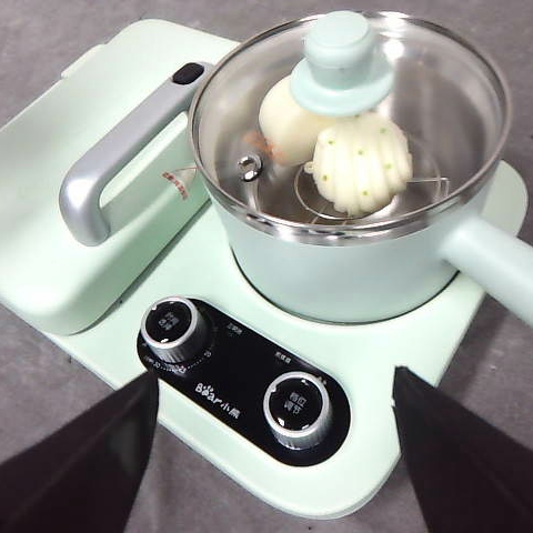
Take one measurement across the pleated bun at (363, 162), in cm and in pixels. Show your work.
True size: about 5.2 cm
Endpoints: (318, 186), (406, 141)
Size in pixels = sqrt((406 - 318)^2 + (186 - 141)^2) = 99 px
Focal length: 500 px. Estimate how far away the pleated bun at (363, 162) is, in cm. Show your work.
Distance = focal length * true size / size in pixels = 500 * 5.2 / 99 = 26.3 cm
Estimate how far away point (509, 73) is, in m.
0.46
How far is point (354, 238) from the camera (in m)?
0.21
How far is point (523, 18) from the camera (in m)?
0.50
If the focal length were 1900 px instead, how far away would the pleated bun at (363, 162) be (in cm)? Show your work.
Distance = focal length * true size / size in pixels = 1900 * 5.2 / 99 = 99.8 cm
